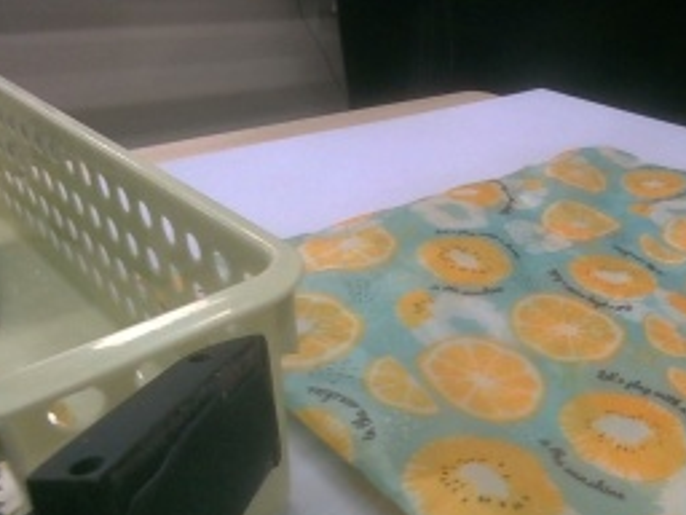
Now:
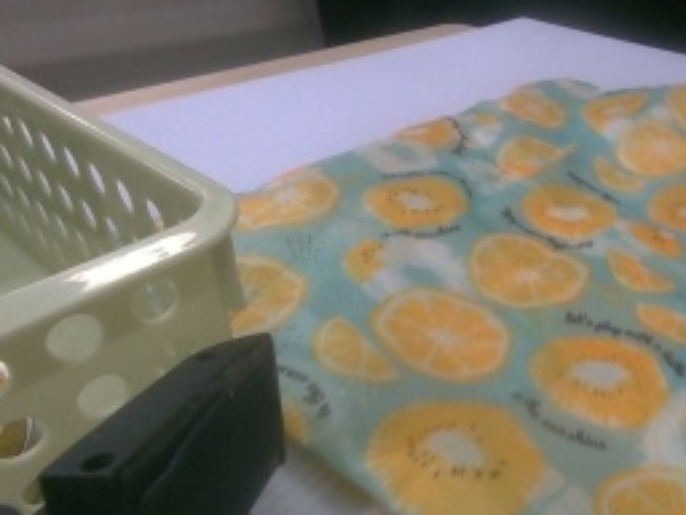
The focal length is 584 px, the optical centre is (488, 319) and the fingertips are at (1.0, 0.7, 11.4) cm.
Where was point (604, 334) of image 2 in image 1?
[634, 393]
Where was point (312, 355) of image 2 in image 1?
[362, 386]
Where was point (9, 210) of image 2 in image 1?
[69, 251]
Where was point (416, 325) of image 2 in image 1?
[458, 368]
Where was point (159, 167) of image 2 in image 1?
[231, 225]
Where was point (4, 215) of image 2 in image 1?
[62, 256]
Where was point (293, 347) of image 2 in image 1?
[346, 378]
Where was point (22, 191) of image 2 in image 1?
[87, 235]
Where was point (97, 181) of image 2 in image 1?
[168, 232]
